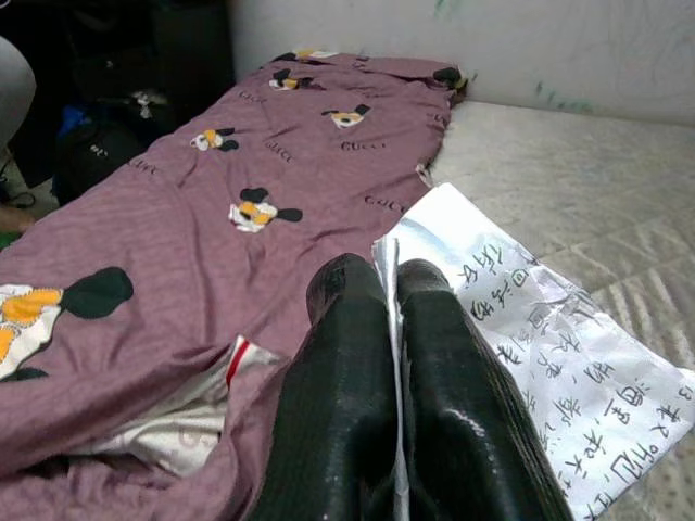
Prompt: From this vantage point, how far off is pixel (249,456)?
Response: 35.0cm

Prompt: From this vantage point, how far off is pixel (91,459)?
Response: 41.0cm

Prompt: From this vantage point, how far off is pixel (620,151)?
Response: 106.2cm

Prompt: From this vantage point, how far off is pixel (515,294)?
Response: 11.8cm

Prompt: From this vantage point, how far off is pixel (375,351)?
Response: 6.3cm

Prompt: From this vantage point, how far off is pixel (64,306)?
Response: 57.2cm

